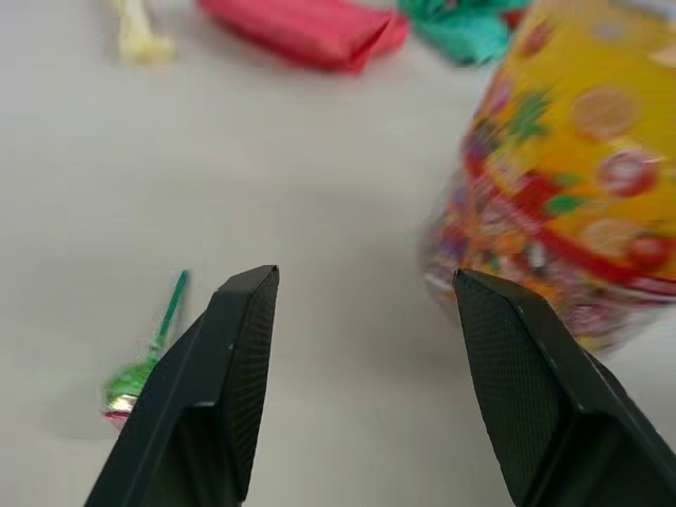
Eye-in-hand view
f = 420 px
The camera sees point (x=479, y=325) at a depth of 89 mm.
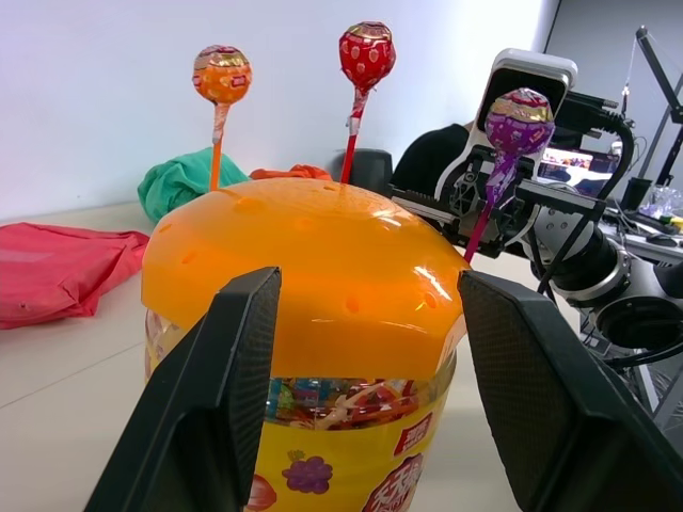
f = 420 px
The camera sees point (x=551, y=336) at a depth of 67 mm.
